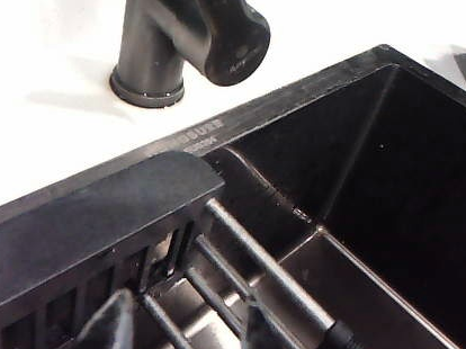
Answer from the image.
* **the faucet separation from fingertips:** 18 cm
